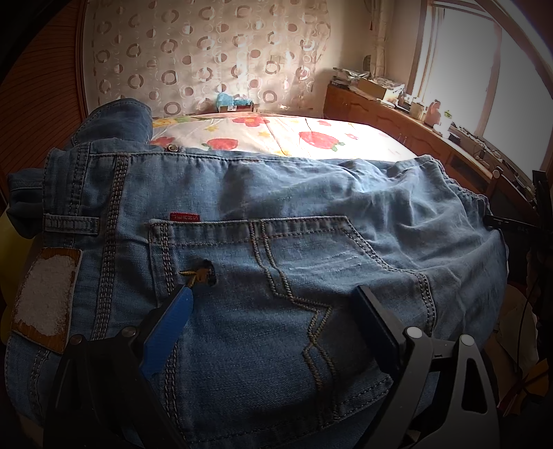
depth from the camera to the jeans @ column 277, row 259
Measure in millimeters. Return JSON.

{"answer_mm": 127}

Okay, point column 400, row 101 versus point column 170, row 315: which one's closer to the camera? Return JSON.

{"answer": "point column 170, row 315"}

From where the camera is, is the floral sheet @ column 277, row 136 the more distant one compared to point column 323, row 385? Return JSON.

{"answer": true}

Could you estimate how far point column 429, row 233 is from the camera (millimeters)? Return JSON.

{"answer_mm": 161}

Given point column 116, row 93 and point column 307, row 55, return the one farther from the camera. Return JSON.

{"answer": "point column 307, row 55"}

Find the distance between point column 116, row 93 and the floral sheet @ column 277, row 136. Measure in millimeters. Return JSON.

{"answer_mm": 2020}

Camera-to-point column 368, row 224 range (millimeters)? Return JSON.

{"answer_mm": 160}

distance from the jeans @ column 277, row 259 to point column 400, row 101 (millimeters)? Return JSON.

{"answer_mm": 2057}

